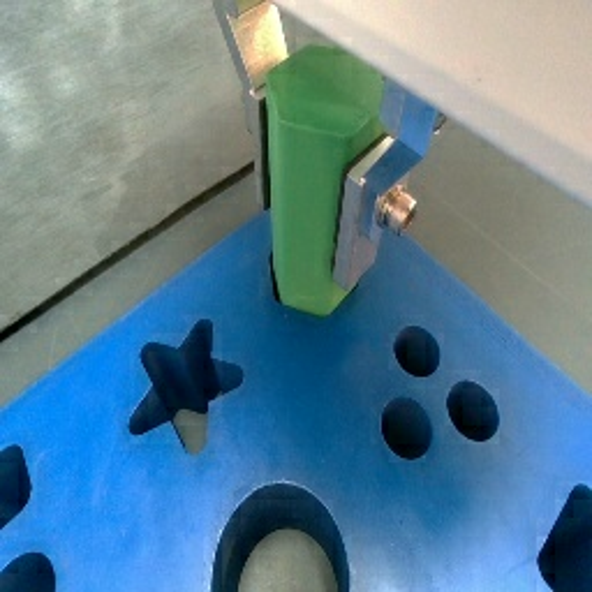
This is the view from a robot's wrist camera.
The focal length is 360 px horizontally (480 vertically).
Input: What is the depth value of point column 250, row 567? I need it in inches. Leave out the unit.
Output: 5.8
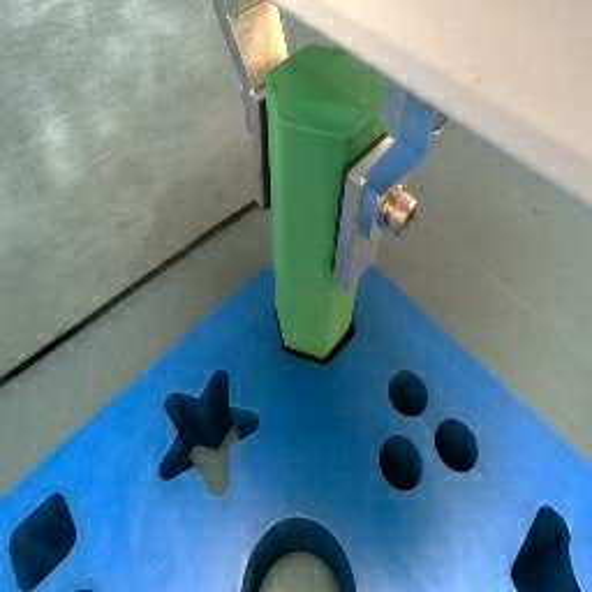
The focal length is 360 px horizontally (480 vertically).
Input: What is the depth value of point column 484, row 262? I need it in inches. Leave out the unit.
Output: 10.9
